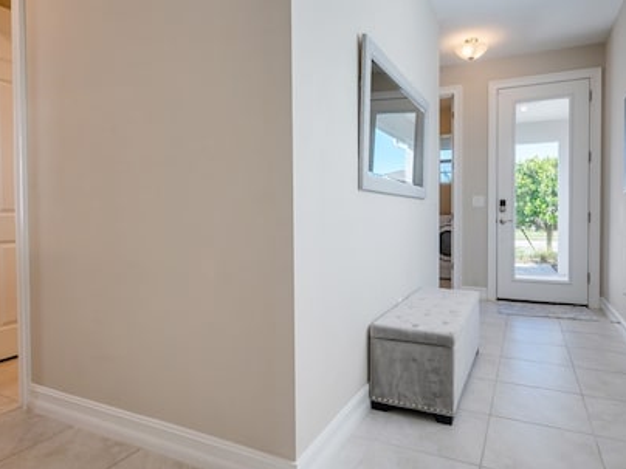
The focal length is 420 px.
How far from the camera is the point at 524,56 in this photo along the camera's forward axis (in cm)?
433

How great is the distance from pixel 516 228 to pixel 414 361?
3082mm

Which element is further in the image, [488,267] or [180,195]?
[488,267]

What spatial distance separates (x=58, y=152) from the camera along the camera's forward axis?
2.00 m

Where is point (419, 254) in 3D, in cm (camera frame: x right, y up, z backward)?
(81, -15, -308)

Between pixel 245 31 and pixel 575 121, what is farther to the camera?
pixel 575 121

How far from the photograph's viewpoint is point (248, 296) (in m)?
1.49

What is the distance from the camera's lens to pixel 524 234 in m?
4.38

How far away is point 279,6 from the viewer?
1.38 metres

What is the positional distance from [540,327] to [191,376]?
297 centimetres

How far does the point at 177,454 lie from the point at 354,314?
0.90m

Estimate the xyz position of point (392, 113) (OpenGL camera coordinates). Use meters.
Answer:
(0.46, 0.69, -2.35)

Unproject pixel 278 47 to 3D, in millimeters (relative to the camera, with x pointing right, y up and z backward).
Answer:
(-111, 625, -1391)

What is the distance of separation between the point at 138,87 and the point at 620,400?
2.73 meters

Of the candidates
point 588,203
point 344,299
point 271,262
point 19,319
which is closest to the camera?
point 271,262

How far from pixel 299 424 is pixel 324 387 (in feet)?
0.70

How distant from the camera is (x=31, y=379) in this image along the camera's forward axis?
7.06 feet

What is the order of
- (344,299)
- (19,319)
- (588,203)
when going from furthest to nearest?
(588,203)
(19,319)
(344,299)

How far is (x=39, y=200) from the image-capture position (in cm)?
208

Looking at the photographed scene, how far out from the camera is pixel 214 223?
1546 millimetres

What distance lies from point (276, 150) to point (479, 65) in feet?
13.3

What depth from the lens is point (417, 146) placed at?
9.26 feet

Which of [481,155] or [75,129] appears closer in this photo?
[75,129]
